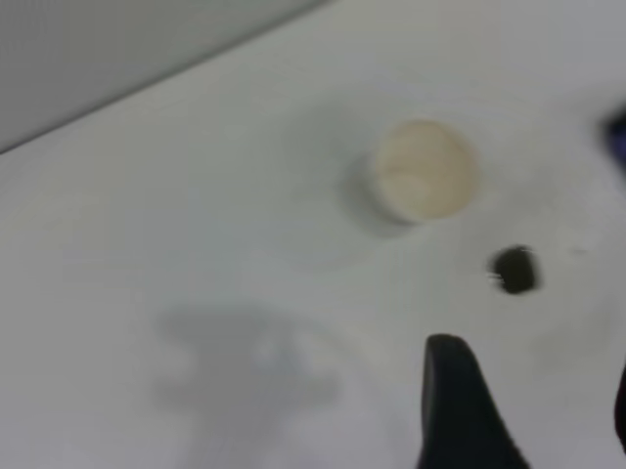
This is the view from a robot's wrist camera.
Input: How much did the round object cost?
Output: Can't tell from the photo.
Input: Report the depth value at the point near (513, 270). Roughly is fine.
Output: approx. 599 mm
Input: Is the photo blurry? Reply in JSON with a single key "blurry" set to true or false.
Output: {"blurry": true}
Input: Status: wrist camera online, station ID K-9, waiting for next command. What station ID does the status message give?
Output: K-9
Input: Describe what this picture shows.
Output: A blurry view of a pale surface with a round cream-coloured object, a small black item, dark gripper parts at the lower right and a soft shadow.
